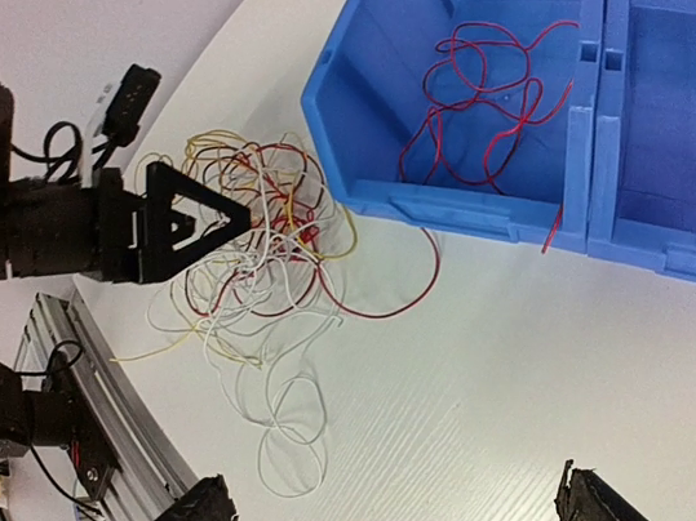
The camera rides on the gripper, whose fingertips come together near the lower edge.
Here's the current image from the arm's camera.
Input: Forward distance along the gripper's axis, fingertips to the blue bin at <364, 103>?
(1) 14.7 centimeters (2) 22.1 centimeters
Output: 2
Input: Vertical offset of the blue bin at <364, 103> w.r.t. gripper axis, tool frame.
(1) 7.0 centimeters down (2) 7.0 centimeters up
Output: 2
Input: Estimate how far the blue bin at <364, 103> sits to the left or right of the gripper tips.
Output: 1.7 centimeters to the left
